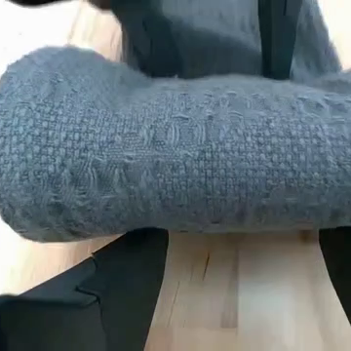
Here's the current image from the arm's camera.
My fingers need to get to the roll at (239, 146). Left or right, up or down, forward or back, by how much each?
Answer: 0.6 cm left, 3.8 cm up and 3.0 cm back in the hand's frame.
